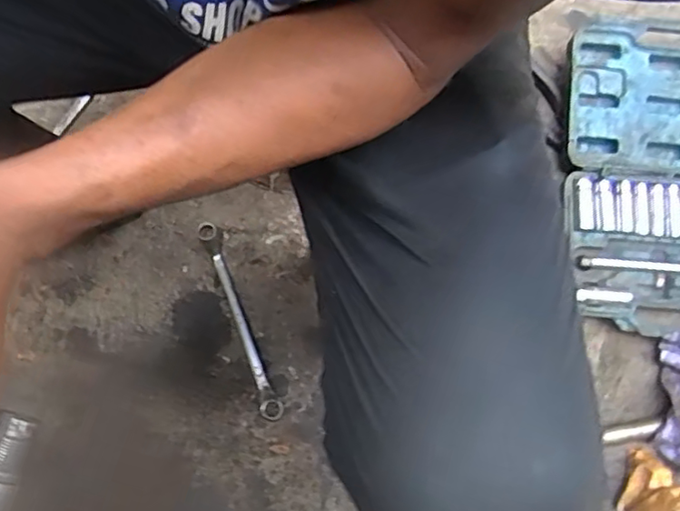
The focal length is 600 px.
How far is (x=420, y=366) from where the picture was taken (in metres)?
0.282

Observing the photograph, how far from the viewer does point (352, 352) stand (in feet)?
1.031

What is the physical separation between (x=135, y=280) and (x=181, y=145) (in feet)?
1.586

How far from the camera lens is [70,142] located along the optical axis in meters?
0.263

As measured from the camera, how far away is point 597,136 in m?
0.778

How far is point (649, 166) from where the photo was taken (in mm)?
770

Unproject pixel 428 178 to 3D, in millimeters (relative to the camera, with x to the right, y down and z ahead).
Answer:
(46, -41, 338)

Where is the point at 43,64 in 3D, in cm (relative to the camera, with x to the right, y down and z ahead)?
(-21.4, -13.7, 41.7)

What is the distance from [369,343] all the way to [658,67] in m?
0.661

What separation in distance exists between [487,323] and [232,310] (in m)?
0.473

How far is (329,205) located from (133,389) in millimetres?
435

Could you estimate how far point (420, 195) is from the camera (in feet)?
1.094

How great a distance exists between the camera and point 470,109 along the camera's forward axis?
35.4 centimetres

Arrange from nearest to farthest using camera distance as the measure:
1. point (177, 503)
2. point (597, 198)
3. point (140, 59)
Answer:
point (140, 59), point (177, 503), point (597, 198)

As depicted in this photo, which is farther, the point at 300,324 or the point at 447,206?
the point at 300,324

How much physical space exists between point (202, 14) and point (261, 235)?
1.398 ft

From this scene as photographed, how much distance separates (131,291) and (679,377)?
2.106 ft

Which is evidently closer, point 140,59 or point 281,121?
point 281,121

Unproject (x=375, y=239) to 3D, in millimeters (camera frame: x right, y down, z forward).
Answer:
(18, -8, 331)

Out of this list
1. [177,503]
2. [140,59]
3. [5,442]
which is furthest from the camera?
[177,503]

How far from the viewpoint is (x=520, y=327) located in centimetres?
28.0

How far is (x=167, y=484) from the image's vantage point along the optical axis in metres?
0.660
